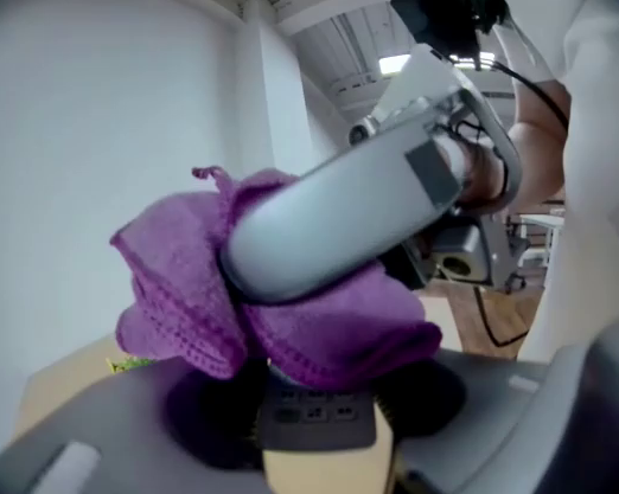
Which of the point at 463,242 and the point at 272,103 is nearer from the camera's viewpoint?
the point at 463,242

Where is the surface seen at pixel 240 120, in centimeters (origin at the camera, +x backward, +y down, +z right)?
(-93.1, -79.2, -42.2)

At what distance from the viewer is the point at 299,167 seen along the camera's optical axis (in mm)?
1109

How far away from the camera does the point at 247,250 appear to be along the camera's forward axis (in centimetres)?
5.3

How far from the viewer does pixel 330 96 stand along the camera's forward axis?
2.216 metres

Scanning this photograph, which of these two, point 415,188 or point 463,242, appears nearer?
point 415,188

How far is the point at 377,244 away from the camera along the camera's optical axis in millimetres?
58

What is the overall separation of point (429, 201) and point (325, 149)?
7.932ft

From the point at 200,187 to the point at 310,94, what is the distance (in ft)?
6.490

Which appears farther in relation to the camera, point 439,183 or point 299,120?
point 299,120

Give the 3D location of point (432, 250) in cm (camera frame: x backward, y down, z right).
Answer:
(-12.2, 0.2, 9.3)

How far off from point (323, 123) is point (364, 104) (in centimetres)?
92.9

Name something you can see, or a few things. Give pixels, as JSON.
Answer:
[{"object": "purple cloth", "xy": [278, 312]}, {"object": "remote control", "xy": [318, 429]}]

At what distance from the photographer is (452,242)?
11.0 cm

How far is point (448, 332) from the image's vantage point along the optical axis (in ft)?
1.029

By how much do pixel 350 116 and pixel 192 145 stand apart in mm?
3005

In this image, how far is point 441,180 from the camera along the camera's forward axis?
64 mm

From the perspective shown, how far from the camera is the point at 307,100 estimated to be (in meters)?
1.781
